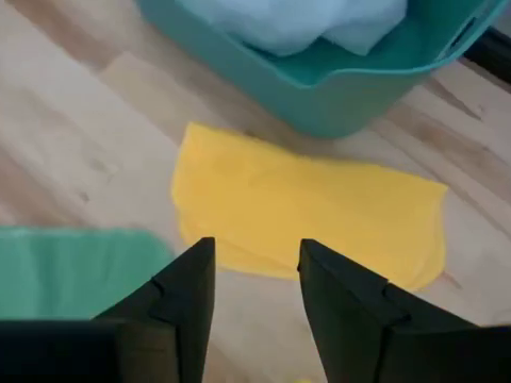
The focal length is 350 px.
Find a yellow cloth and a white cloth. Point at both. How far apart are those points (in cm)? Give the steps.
Yellow cloth: pixel (262, 197), depth ≈ 27.4 cm
White cloth: pixel (279, 26), depth ≈ 26.6 cm
Gap in the image plane ≈ 13.3 cm
Depth gap = 27.4 − 26.6 = 0.8 cm
Distance = √(gap in the image plane² + depth gap²) = √(13.3² + 0.8²) = 13.3 cm
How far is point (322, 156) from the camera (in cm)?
28.8
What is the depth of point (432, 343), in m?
0.047
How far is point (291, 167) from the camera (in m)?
0.280
